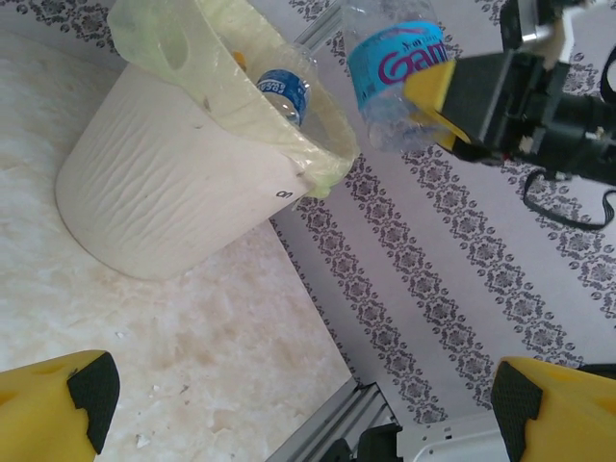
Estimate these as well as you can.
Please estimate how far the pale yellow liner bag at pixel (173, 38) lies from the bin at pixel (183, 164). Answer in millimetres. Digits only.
109
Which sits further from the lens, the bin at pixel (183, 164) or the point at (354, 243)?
point at (354, 243)
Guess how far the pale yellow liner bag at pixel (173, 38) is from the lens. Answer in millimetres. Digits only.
322
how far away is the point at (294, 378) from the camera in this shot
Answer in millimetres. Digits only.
623
